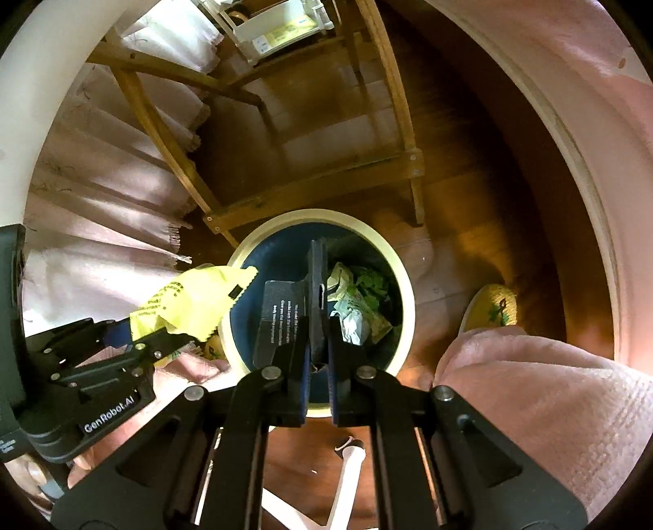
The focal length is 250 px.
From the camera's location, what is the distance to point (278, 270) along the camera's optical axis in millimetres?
392

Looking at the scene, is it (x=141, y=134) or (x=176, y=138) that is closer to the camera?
(x=141, y=134)

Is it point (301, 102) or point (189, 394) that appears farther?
point (301, 102)

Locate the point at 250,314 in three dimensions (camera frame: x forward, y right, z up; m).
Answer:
(0.344, -0.100, -0.084)

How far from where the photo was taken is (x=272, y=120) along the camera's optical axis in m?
0.659

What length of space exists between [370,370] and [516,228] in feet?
1.716

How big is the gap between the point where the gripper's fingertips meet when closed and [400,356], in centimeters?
13.6

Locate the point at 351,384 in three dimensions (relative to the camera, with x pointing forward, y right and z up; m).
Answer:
(0.077, 0.011, -0.044)

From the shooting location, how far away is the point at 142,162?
1.410 ft

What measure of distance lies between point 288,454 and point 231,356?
1.338ft

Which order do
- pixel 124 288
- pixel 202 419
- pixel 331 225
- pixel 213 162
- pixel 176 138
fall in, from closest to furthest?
1. pixel 202 419
2. pixel 331 225
3. pixel 124 288
4. pixel 176 138
5. pixel 213 162

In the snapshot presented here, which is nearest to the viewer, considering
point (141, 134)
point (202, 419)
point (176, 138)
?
point (202, 419)

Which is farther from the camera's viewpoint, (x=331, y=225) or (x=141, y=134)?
(x=141, y=134)

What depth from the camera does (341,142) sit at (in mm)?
575

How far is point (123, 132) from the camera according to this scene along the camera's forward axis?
0.398 metres

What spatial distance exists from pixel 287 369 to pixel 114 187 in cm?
57.3

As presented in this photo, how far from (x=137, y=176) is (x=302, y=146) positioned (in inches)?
16.41

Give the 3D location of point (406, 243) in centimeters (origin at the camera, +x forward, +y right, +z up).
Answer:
(48.0, 17.1, 2.4)

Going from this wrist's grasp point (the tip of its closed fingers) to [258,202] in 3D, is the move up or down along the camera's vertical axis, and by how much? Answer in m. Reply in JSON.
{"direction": "up", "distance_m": 0.129}

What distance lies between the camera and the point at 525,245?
39.7cm

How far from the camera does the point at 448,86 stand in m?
0.495

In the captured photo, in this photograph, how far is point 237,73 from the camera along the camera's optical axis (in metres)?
0.748

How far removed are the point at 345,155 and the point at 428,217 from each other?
0.245 m

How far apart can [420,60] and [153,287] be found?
3.039 ft

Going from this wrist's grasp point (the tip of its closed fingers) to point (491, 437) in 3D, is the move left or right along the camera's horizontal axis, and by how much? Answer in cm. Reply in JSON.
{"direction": "right", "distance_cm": 4.6}

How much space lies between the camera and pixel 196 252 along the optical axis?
614mm

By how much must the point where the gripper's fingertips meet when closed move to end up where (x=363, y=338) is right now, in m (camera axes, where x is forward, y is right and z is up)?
(0.293, 0.074, -0.109)
